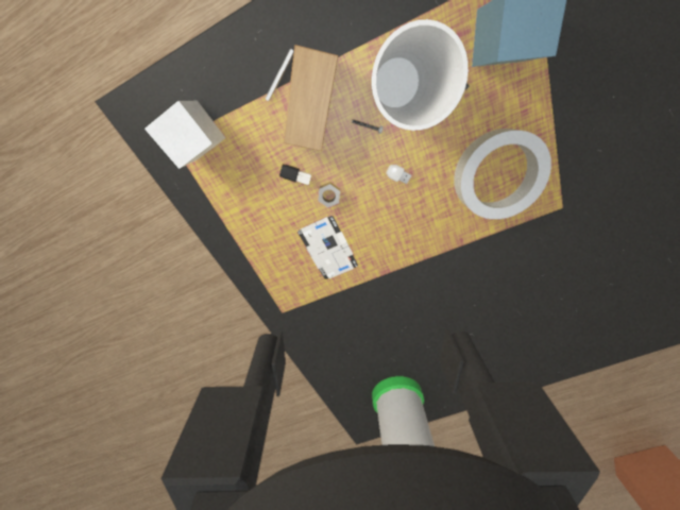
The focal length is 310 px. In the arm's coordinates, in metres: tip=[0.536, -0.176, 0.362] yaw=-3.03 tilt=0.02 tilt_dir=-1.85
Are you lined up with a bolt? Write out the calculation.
Bolt: at (369, 125)
Spot straight below the gripper: (342, 174)
Gap right in the image ~ 0.030 m
Gap up in the image ~ 0.056 m
Image right, in the arm's axes = (cos(yaw), sin(yaw)) = (cos(-3.03), sin(-3.03)) = (-0.994, -0.111)
Image up, in the arm's axes = (-sin(yaw), cos(yaw)) = (0.111, -0.994)
Move = gap right * image right + gap up * image up = 0.030 * (-0.994, -0.111) + 0.056 * (0.111, -0.994) = (-0.024, -0.059) m
Goal = tip + move = (0.536, -0.176) + (-0.024, -0.059) = (0.512, -0.235) m
Length of the move = sqrt((-0.024)**2 + (-0.059)**2) = 0.064 m
Lined up (within 0.02 m)? 0.064 >= 0.02, so no
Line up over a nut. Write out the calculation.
Nut: at (334, 189)
Spot straight below the gripper: (342, 174)
Gap right in the image ~ -0.011 m
Gap up in the image ~ -0.016 m
Image right, in the arm's axes = (cos(yaw), sin(yaw)) = (cos(-3.03), sin(-3.03)) = (-0.994, -0.111)
Image up, in the arm's axes = (-sin(yaw), cos(yaw)) = (0.111, -0.994)
Move = gap right * image right + gap up * image up = -0.011 * (-0.994, -0.111) + (-0.016) * (0.111, -0.994) = (0.009, 0.017) m
Goal = tip + move = (0.536, -0.176) + (0.009, 0.017) = (0.545, -0.159) m
Length of the move = sqrt(0.009**2 + 0.017**2) = 0.019 m
Already lined up (within 0.02 m)? 0.019 < 0.02, so yes
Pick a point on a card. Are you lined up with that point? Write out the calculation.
Card: at (327, 248)
Spot straight below the gripper: (342, 174)
Gap right in the image ~ -0.020 m
Gap up in the image ~ -0.101 m
Image right, in the arm's axes = (cos(yaw), sin(yaw)) = (cos(-3.03), sin(-3.03)) = (-0.994, -0.111)
Image up, in the arm's axes = (-sin(yaw), cos(yaw)) = (0.111, -0.994)
Move = gap right * image right + gap up * image up = -0.020 * (-0.994, -0.111) + (-0.101) * (0.111, -0.994) = (0.009, 0.103) m
Goal = tip + move = (0.536, -0.176) + (0.009, 0.103) = (0.545, -0.073) m
Length of the move = sqrt(0.009**2 + 0.103**2) = 0.103 m
Lined up (within 0.02 m)? 0.103 >= 0.02, so no
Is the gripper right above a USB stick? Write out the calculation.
USB stick: at (397, 173)
Spot straight below the gripper: (342, 174)
Gap right in the image ~ 0.067 m
Gap up in the image ~ 0.003 m
Image right, in the arm's axes = (cos(yaw), sin(yaw)) = (cos(-3.03), sin(-3.03)) = (-0.994, -0.111)
Image up, in the arm's axes = (-sin(yaw), cos(yaw)) = (0.111, -0.994)
Move = gap right * image right + gap up * image up = 0.067 * (-0.994, -0.111) + 0.003 * (0.111, -0.994) = (-0.066, -0.010) m
Goal = tip + move = (0.536, -0.176) + (-0.066, -0.010) = (0.470, -0.186) m
Length of the move = sqrt((-0.066)**2 + (-0.010)**2) = 0.067 m
Lined up (within 0.02 m)? 0.067 >= 0.02, so no
